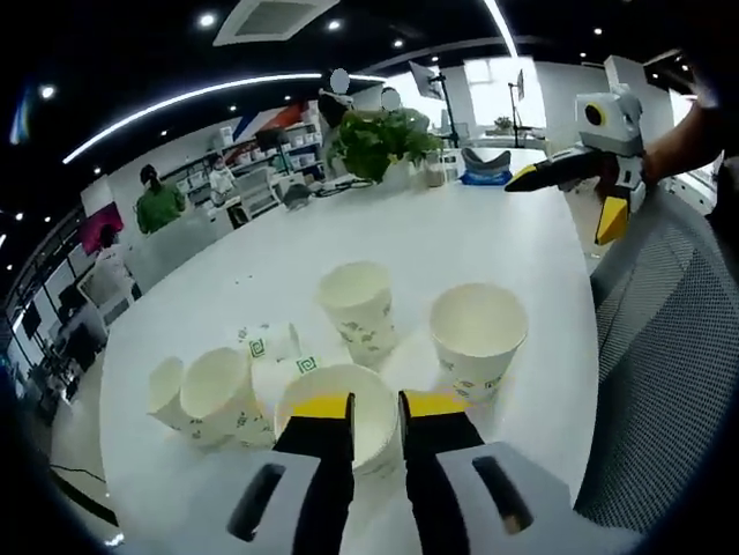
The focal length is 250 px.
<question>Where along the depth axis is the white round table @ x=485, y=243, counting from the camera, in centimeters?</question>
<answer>I'd estimate 39.2 cm.</answer>
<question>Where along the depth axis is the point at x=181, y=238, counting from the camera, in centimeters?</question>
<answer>I'd estimate 79.7 cm.</answer>
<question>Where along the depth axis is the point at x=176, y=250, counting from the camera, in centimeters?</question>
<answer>I'd estimate 77.9 cm.</answer>
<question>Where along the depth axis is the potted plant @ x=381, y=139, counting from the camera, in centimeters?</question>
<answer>I'd estimate 66.5 cm.</answer>
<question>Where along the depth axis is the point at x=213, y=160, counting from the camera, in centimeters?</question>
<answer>I'd estimate 386.7 cm.</answer>
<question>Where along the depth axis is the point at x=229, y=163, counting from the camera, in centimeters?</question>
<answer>I'd estimate 418.5 cm.</answer>
